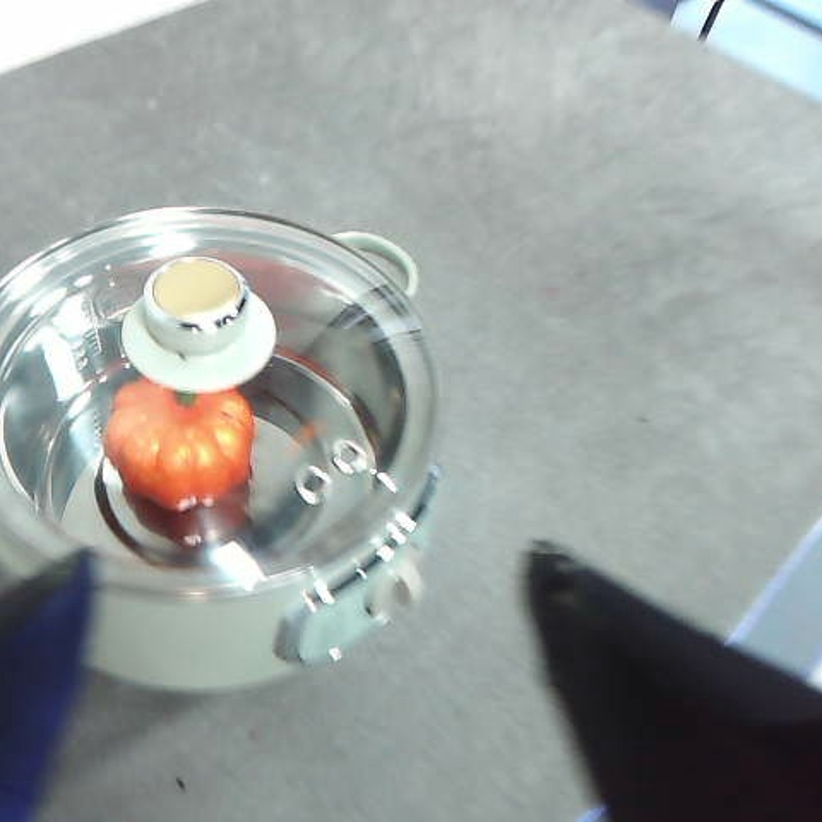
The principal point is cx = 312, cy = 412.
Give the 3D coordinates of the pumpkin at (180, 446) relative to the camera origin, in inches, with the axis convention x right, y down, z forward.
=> [-2.7, 0.7, 15.8]
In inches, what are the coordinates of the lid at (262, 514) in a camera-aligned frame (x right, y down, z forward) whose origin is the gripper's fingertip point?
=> [-1.2, 1.4, 13.5]
